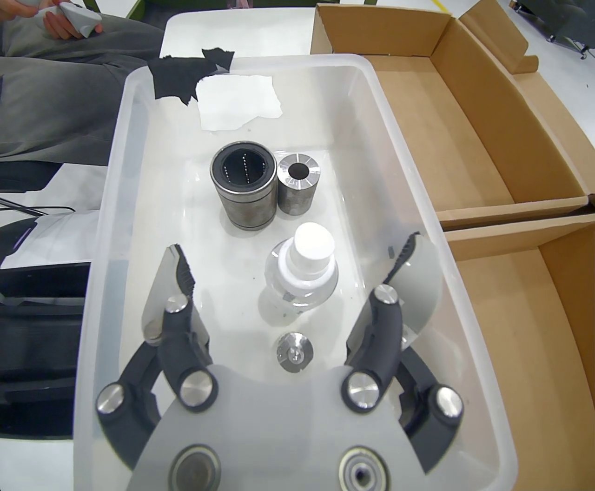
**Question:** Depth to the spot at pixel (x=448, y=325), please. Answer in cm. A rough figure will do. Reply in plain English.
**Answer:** The z-distance from the camera to the spot at pixel (x=448, y=325) is 12 cm.

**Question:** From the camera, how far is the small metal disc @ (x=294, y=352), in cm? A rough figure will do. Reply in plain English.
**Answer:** As far as I can tell, the small metal disc @ (x=294, y=352) is 18 cm from the camera.

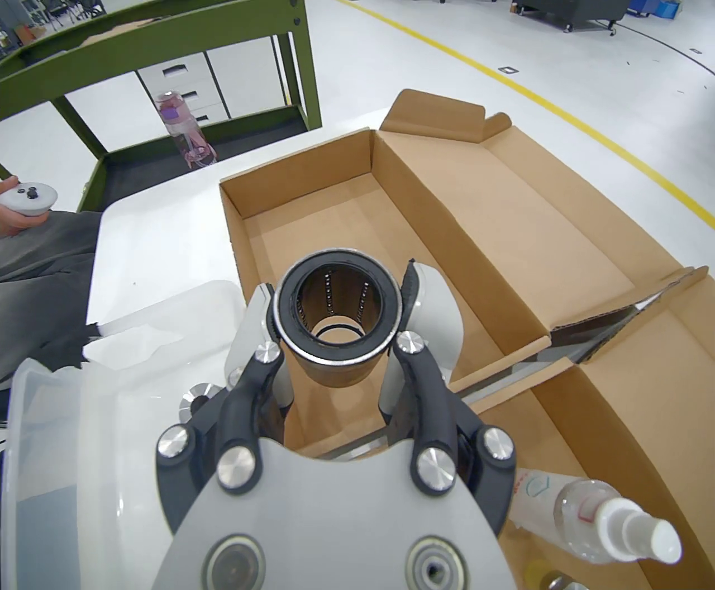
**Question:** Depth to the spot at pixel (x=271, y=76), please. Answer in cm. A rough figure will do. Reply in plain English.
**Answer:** The z-distance from the camera to the spot at pixel (x=271, y=76) is 156 cm.

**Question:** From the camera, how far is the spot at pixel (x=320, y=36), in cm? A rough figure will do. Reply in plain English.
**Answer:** As far as I can tell, the spot at pixel (x=320, y=36) is 244 cm from the camera.

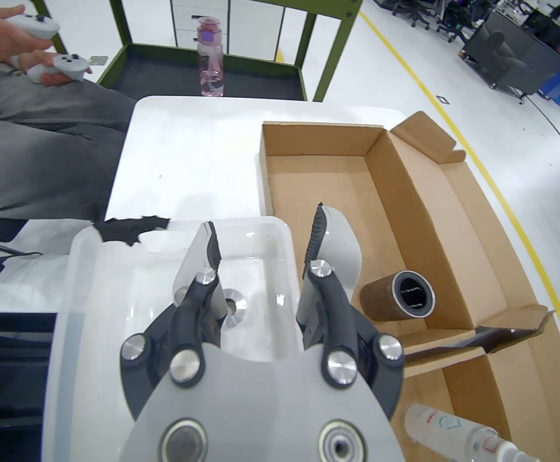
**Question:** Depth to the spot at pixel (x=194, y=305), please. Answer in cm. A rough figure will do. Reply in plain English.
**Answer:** The z-distance from the camera to the spot at pixel (x=194, y=305) is 8 cm.

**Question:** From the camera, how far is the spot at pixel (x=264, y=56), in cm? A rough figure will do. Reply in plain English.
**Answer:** As far as I can tell, the spot at pixel (x=264, y=56) is 160 cm from the camera.

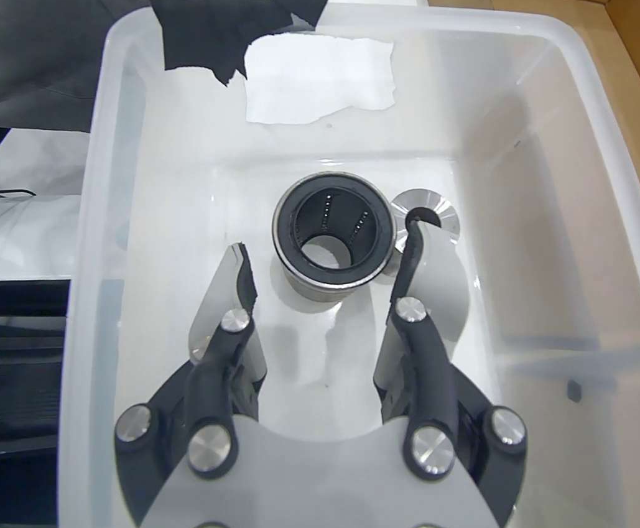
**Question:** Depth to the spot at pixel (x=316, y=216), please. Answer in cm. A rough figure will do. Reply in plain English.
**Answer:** The z-distance from the camera to the spot at pixel (x=316, y=216) is 14 cm.

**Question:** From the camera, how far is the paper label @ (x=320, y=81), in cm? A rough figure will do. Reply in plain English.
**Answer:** As far as I can tell, the paper label @ (x=320, y=81) is 14 cm from the camera.

